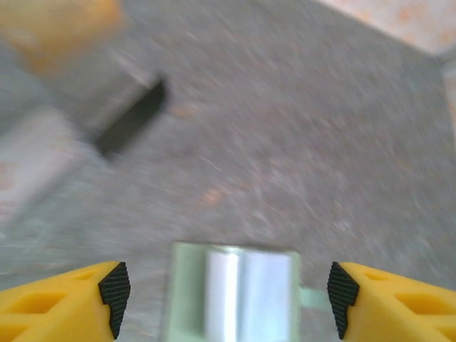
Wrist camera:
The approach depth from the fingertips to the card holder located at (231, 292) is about 14 centimetres.
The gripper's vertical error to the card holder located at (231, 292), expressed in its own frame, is 17 centimetres down.
